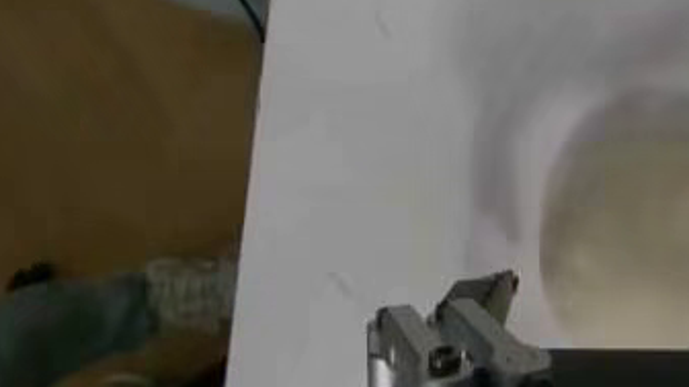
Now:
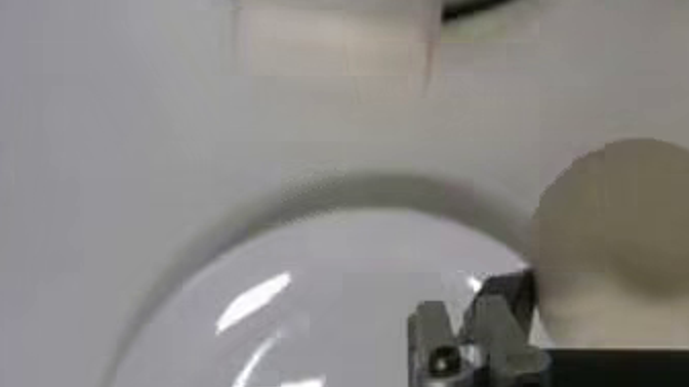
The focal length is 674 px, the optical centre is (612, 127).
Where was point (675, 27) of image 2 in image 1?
out of view
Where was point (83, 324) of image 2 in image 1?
[465, 6]
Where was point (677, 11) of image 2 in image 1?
out of view
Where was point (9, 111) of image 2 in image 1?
out of view
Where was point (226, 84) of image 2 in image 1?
out of view
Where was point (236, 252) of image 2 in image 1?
out of view
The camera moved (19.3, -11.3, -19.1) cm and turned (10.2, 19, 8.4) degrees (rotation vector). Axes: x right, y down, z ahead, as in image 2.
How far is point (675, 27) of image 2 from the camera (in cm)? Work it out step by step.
Same point in image 1: out of view, so can't triangulate
Depth ≈ 53.4 cm
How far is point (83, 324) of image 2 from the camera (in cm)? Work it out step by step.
Same point in image 1: (465, 6)
Lens distortion: too large to triangulate
Depth ≈ 42.2 cm
